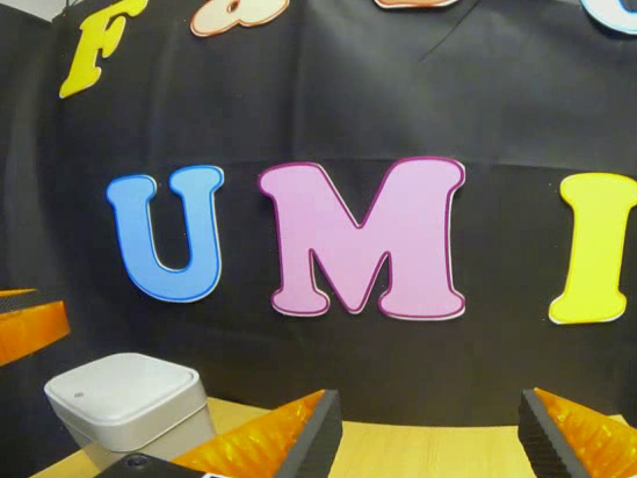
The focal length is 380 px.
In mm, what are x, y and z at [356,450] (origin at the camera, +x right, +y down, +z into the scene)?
(50, 484, 638)

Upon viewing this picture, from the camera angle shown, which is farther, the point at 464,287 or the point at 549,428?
the point at 464,287

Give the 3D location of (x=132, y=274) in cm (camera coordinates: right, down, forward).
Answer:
(-43.4, 8.5, 77.7)

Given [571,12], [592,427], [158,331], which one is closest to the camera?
[592,427]

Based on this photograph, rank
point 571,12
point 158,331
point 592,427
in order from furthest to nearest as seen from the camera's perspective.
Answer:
point 158,331 → point 571,12 → point 592,427

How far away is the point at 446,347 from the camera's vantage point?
0.618 meters

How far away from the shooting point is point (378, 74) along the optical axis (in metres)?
0.599

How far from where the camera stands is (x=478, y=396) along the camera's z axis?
2.042ft

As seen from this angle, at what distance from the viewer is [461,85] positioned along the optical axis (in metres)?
0.563

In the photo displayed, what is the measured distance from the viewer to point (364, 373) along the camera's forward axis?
26.83 inches

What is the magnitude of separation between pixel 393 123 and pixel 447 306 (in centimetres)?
37.2

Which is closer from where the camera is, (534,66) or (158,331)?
(534,66)

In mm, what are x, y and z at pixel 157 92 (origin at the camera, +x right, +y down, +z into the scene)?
(-382, -362, 718)

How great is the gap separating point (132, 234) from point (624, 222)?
993 mm

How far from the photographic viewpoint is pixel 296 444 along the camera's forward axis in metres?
0.101

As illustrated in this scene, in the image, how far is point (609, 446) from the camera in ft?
0.223

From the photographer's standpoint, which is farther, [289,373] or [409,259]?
[289,373]

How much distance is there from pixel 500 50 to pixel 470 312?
55.1 centimetres

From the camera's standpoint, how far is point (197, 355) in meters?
0.776

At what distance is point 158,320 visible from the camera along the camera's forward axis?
0.784 metres

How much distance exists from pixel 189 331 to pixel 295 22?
29.79 inches

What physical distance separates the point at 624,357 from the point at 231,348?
0.822m

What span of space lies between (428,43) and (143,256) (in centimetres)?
75.5
